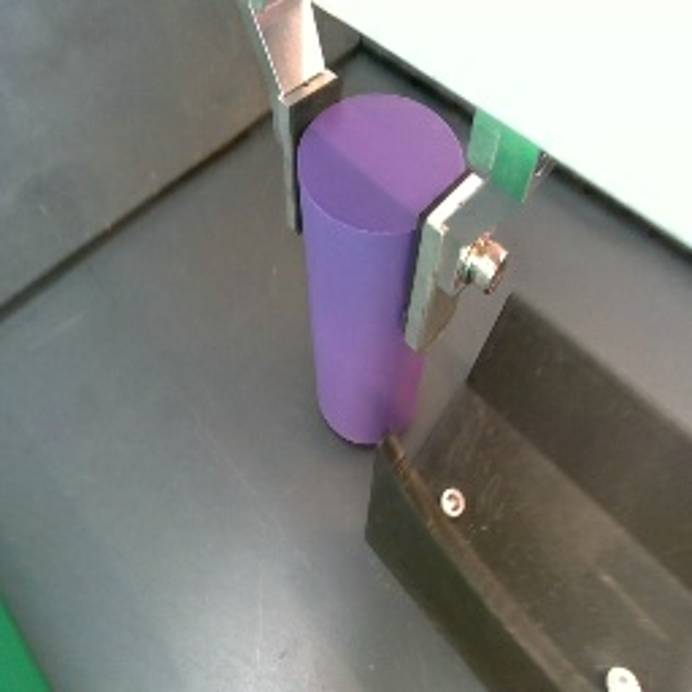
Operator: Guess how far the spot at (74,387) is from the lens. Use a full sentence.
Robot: From the viewpoint of this photo, the spot at (74,387) is 0.220 meters away.
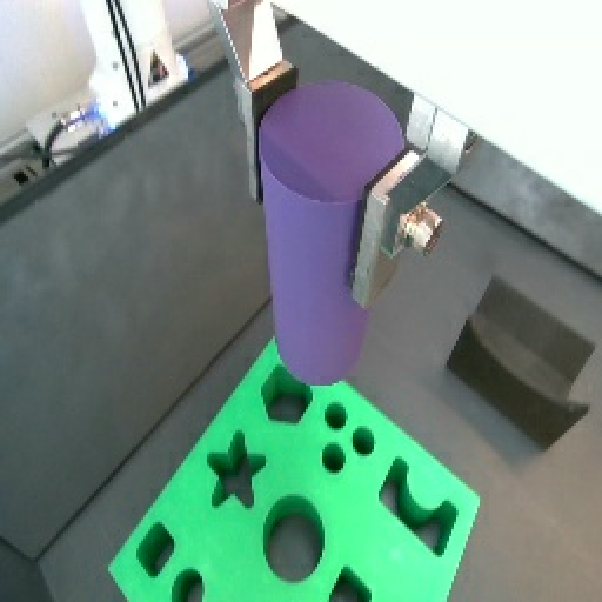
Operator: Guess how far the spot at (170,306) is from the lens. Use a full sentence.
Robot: From the viewpoint of this photo, the spot at (170,306) is 0.415 meters away.
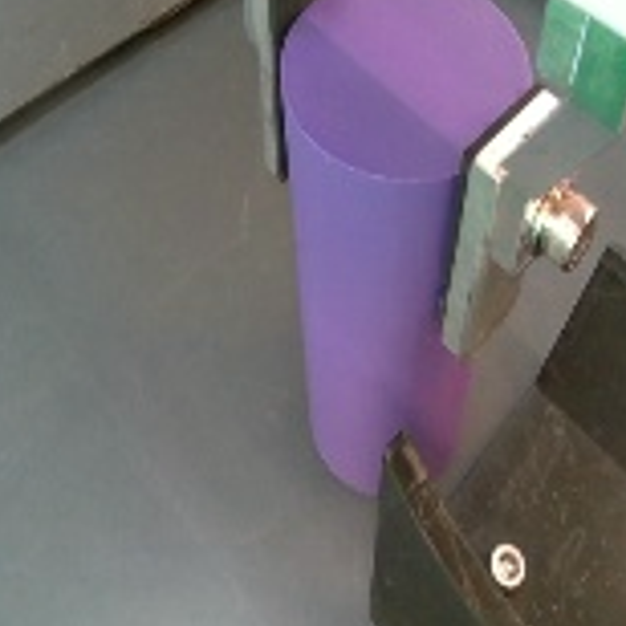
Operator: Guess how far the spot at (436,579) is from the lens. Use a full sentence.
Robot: From the viewpoint of this photo, the spot at (436,579) is 0.125 meters away.
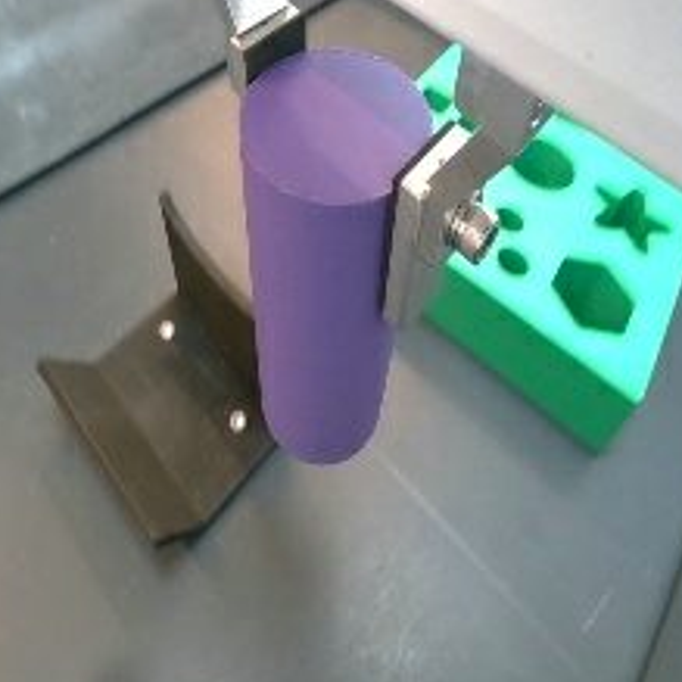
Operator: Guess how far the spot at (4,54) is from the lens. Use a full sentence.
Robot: From the viewpoint of this photo, the spot at (4,54) is 0.389 meters away.
